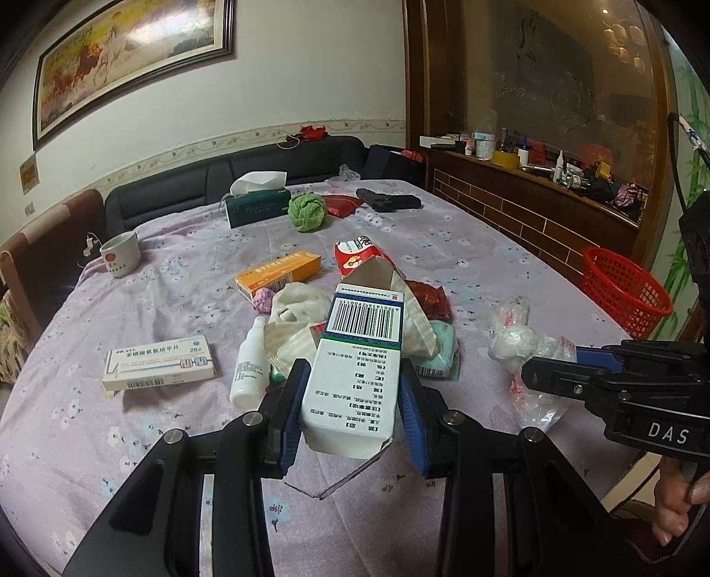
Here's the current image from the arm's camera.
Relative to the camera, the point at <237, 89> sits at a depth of 1252 millimeters.
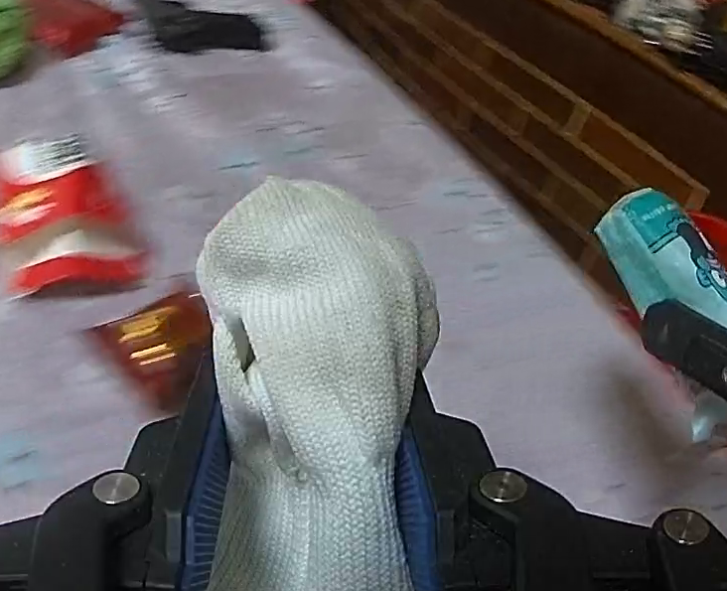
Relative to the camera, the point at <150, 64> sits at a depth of 441 millimeters.
